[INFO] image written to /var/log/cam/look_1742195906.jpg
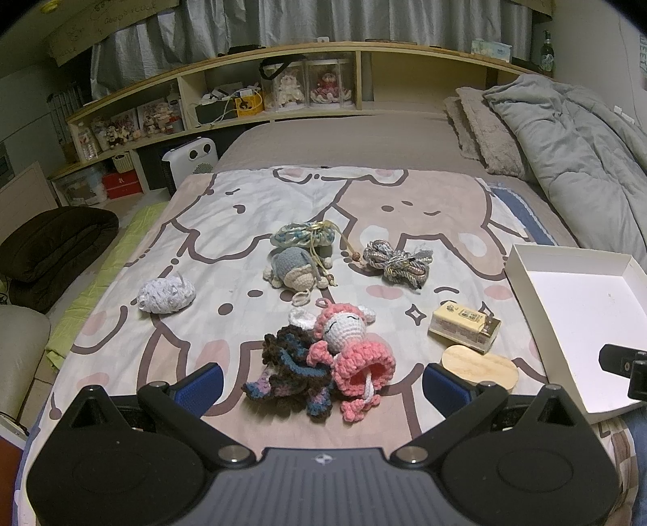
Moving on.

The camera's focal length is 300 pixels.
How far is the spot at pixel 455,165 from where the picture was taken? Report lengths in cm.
Approximately 72.7 cm.
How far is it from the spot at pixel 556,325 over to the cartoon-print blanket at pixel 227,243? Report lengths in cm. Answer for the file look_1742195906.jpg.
Approximately 51.7 cm.
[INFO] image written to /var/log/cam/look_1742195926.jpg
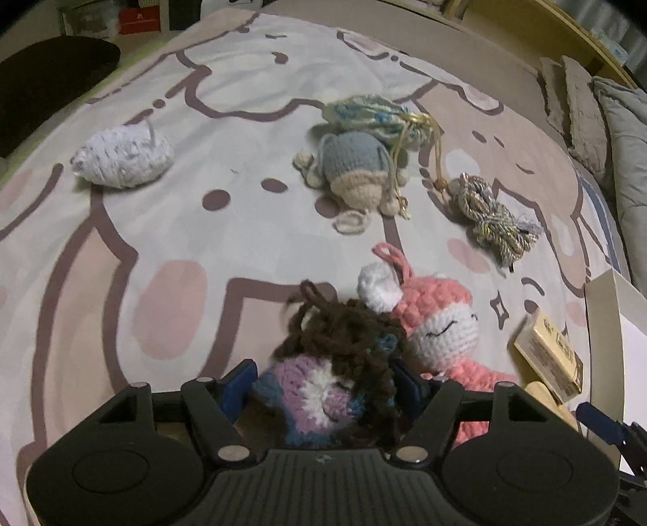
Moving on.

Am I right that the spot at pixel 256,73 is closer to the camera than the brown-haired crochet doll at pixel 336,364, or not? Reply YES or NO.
NO.
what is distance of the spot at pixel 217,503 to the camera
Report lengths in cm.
Approximately 4.4 cm.
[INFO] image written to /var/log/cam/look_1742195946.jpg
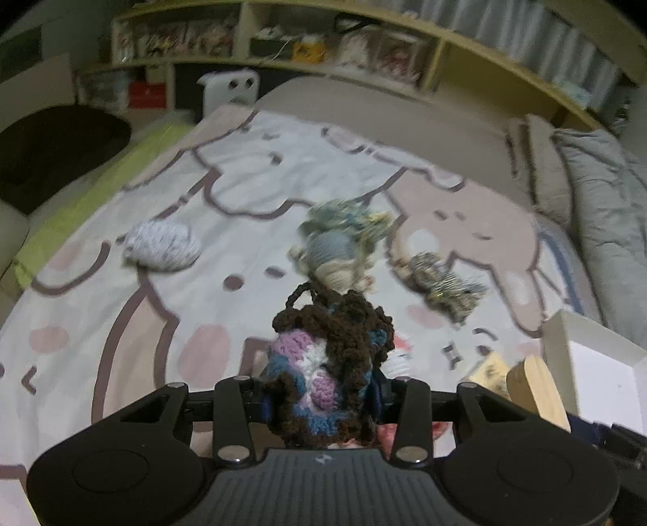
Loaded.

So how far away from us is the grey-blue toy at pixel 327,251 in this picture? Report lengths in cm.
Approximately 29.7 cm.
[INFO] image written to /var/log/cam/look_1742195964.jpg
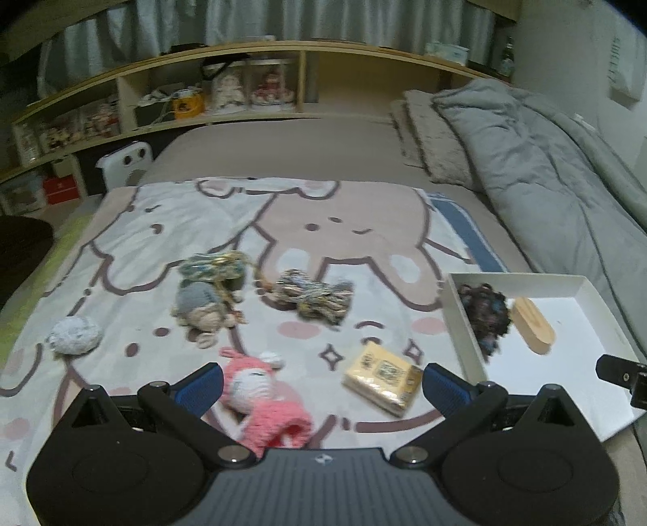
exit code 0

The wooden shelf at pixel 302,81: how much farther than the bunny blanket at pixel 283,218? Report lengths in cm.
Approximately 34.5 cm.
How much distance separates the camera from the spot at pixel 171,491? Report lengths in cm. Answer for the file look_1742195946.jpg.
Approximately 4.4 cm.
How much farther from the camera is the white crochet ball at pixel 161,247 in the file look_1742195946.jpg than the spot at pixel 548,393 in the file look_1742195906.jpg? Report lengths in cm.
17.4 cm.
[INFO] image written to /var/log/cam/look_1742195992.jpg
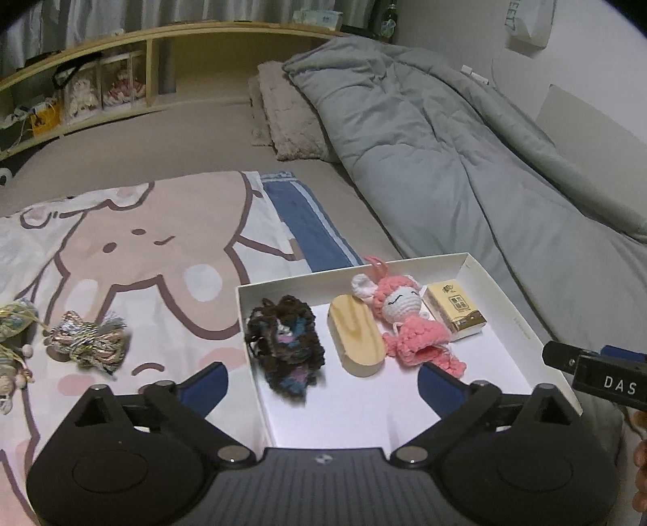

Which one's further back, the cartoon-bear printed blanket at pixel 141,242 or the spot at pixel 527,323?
The cartoon-bear printed blanket at pixel 141,242.
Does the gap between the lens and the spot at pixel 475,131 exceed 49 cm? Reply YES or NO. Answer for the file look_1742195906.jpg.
YES.
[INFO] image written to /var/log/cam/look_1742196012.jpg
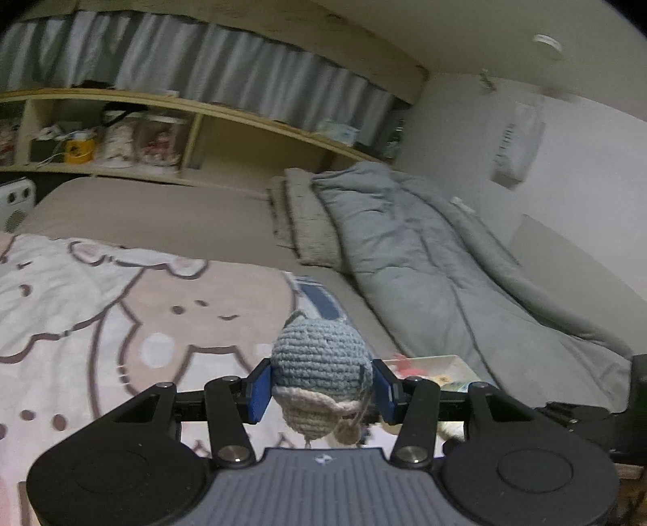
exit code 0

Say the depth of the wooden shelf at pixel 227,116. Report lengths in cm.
Approximately 86.5 cm.
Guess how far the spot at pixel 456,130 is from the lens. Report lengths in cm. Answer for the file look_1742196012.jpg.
Approximately 115.7 cm.
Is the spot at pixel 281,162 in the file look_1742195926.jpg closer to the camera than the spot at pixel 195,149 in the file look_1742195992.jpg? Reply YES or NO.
YES.
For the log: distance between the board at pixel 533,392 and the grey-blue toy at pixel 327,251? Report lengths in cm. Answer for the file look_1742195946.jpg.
Approximately 22.9 cm.
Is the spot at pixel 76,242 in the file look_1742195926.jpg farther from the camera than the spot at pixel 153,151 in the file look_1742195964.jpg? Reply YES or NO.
NO.
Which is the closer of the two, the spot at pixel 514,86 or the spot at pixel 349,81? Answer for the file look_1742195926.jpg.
The spot at pixel 349,81.
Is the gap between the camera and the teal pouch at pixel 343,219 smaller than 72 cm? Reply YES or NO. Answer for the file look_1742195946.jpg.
YES.
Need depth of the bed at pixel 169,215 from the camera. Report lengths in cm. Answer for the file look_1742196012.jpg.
Approximately 73.7 cm.
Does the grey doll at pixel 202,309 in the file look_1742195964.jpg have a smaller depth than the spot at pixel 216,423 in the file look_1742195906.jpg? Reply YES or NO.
NO.
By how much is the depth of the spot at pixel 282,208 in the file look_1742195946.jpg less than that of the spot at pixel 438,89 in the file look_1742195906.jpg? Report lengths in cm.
68.8 cm.
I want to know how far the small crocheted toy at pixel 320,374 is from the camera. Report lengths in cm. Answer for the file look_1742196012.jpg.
Approximately 12.8 cm.
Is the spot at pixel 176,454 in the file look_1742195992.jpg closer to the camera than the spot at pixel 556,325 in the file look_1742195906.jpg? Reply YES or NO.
YES.
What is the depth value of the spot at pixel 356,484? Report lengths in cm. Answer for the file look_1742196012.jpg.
Approximately 5.2 cm.
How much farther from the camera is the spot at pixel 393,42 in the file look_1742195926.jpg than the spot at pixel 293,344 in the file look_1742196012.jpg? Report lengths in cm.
28.5 cm.
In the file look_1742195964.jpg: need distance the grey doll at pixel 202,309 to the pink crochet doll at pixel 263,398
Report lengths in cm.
Approximately 13.1 cm.
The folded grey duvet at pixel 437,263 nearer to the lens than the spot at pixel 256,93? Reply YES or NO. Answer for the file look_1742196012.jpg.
YES.
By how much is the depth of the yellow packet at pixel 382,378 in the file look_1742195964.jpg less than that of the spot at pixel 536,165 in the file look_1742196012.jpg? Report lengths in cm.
54.8 cm.
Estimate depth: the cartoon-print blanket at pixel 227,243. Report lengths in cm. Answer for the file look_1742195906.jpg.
Approximately 47.1 cm.
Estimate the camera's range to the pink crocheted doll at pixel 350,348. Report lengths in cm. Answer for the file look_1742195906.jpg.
Approximately 26.5 cm.
